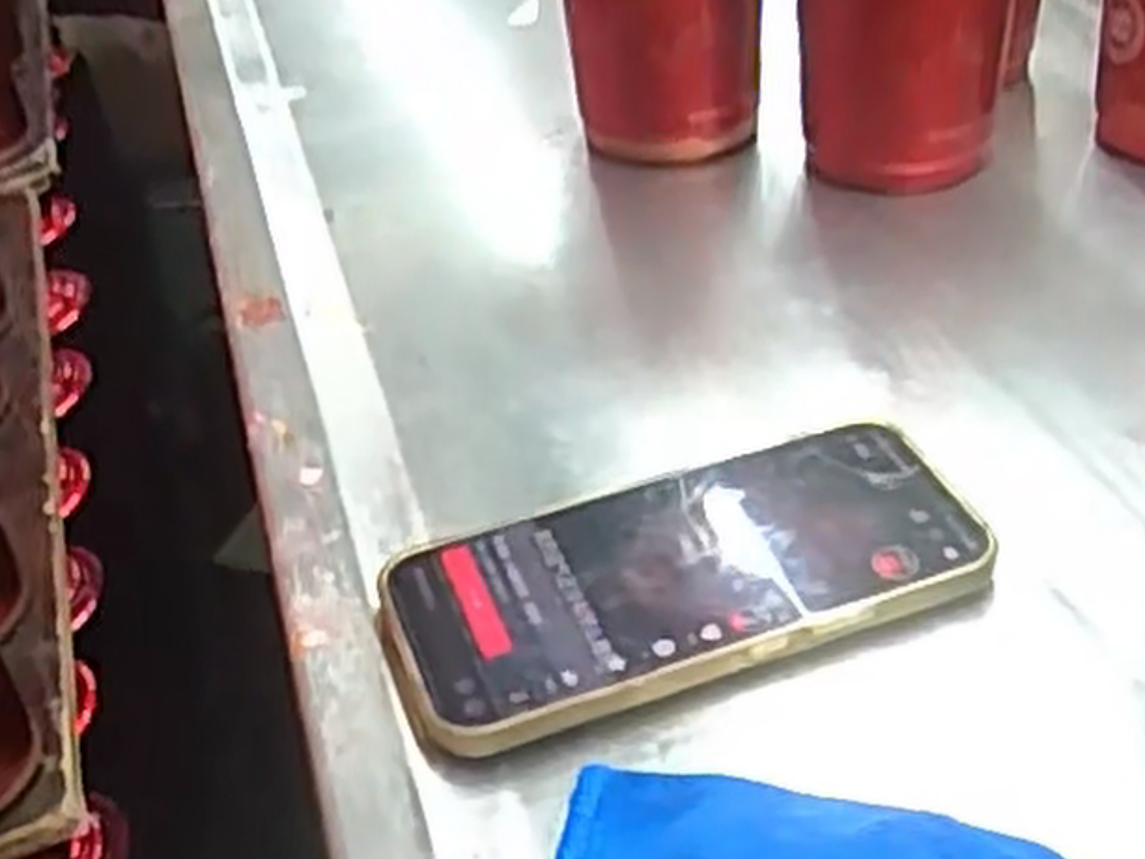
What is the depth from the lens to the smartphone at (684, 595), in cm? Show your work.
Opposite edges: (393, 680), (956, 494)
True size parallel to the image plane: about 16.2 cm
Apparent size = sqrt((956 - 393)^2 + (680 - 494)^2) = 593 px
Focal length: about 1450 px
Depth = focal length * true size / apparent size = 1450 * 16.2 / 593 = 39.6 cm
